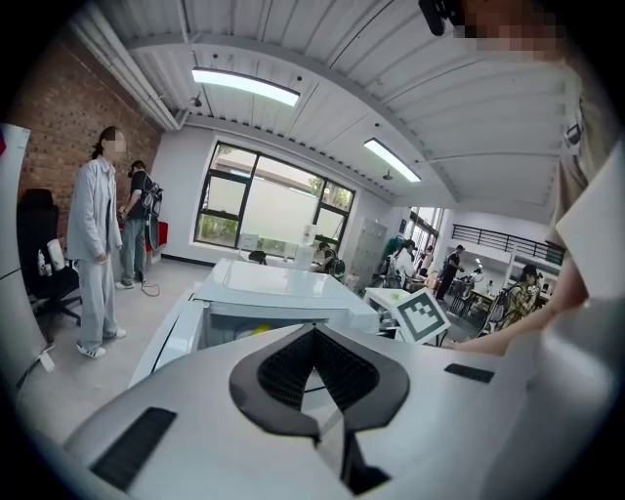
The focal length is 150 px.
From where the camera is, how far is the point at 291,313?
304 millimetres

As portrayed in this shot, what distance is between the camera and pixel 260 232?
3.019 metres

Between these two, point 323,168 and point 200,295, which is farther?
point 323,168

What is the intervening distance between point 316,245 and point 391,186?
233.9cm

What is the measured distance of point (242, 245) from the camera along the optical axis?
8.605 feet

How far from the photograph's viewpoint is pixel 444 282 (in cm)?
315.3

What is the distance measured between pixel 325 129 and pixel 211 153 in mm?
2040

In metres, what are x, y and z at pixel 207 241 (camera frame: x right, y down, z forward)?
(-2.063, -0.189, 2.602)

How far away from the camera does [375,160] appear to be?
2361 millimetres

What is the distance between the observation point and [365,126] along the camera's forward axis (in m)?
1.591

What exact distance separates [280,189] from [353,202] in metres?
1.820

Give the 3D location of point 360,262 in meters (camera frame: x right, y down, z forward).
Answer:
(1.165, 0.261, 3.369)

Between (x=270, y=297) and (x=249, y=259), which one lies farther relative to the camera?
(x=249, y=259)

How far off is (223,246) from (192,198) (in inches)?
42.18

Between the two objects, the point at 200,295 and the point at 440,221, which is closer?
the point at 200,295

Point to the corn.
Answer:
(256, 331)

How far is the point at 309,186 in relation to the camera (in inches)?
124.71

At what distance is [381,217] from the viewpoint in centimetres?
379.7
